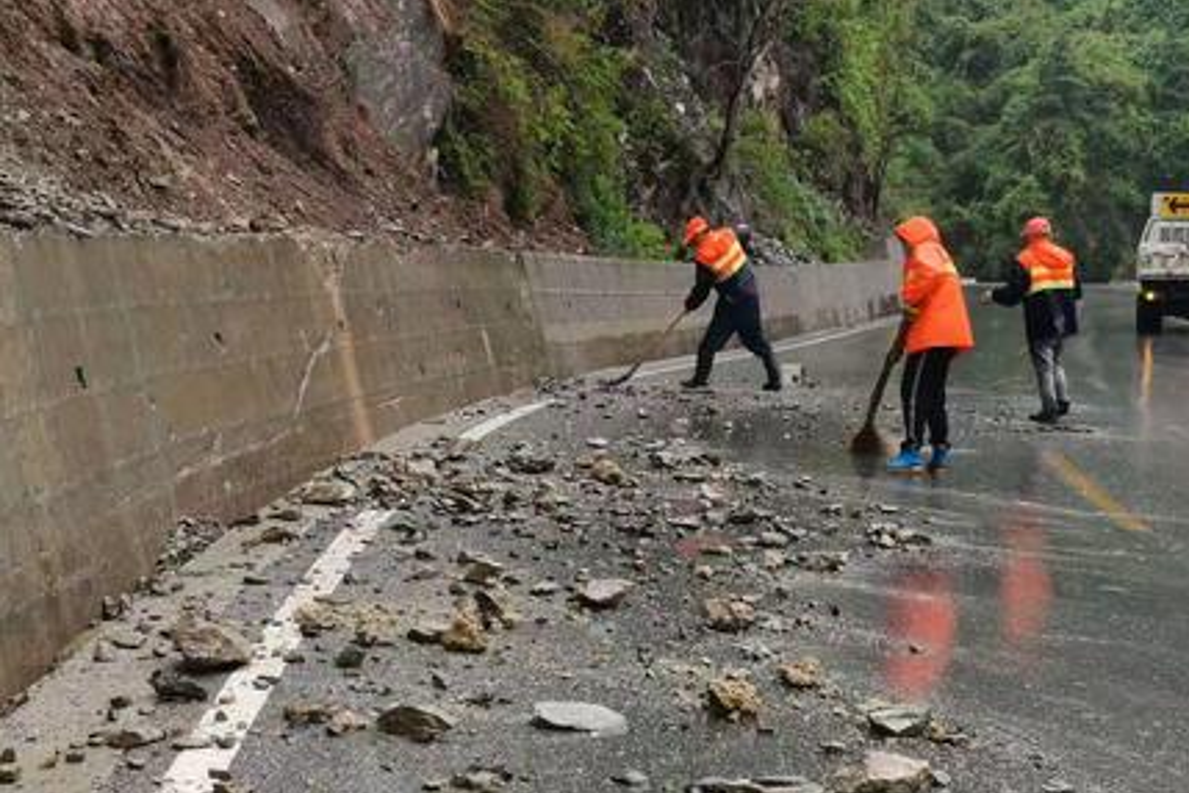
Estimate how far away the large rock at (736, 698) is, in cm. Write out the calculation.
Edge pixels: (704, 698), (761, 698)
Actual span ≈ 18.9 cm
Apparent span = 761 − 704 = 57 px
Focal length ≈ 1910 px
Distance = focal length × actual span / apparent span = 1910 × 18.9 / 57 = 633.3 cm
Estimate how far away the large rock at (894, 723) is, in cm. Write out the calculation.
Edge pixels: (866, 723), (931, 718)
Actual span ≈ 21.3 cm
Apparent span = √((931 − 866)² + (723 − 718)²) = 65 px
Distance = focal length × actual span / apparent span = 1910 × 21.3 / 65 = 625.9 cm
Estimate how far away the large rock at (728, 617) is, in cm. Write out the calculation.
Edge pixels: (702, 614), (756, 616)
Actual span ≈ 22.0 cm
Apparent span = √((756 − 702)² + (616 − 614)²) = 54 px
Distance = focal length × actual span / apparent span = 1910 × 22.0 / 54 = 778.1 cm
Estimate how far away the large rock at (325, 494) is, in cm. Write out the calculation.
Edge pixels: (301, 492), (356, 492)
Actual span ≈ 30.4 cm
Apparent span = 356 − 301 = 55 px
Distance = focal length × actual span / apparent span = 1910 × 30.4 / 55 = 1055.7 cm
